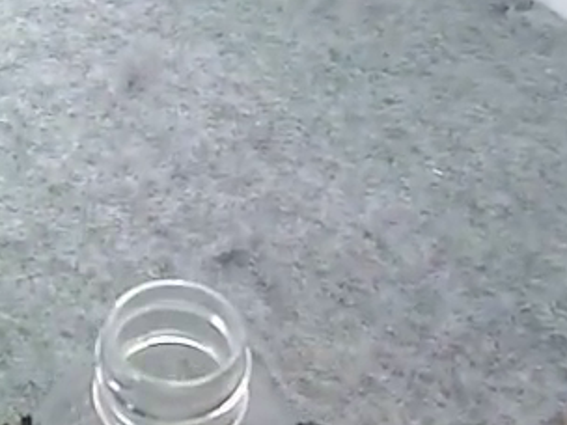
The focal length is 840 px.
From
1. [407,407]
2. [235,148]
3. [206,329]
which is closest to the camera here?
[206,329]

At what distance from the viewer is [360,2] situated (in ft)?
1.30

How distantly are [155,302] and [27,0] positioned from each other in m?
0.26

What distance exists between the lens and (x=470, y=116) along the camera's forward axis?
0.34 metres

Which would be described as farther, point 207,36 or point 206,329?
point 207,36

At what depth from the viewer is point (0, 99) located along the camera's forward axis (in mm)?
307

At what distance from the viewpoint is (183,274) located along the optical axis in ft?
0.85

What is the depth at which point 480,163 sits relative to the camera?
32.2 cm

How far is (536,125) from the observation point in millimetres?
344

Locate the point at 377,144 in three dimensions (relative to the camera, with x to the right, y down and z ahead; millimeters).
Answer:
(35, -25, 321)

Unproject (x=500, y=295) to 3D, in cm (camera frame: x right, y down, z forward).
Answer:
(6.9, 2.7, 27.5)

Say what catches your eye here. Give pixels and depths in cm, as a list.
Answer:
- bottle [170, 364]: 13.1 cm

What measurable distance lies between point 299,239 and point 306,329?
3.7 centimetres

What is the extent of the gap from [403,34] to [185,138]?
0.13 m

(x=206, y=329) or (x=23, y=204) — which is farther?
(x=23, y=204)

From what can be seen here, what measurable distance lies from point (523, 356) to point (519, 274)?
0.03m

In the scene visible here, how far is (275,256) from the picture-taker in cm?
27.2

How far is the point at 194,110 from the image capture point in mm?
320
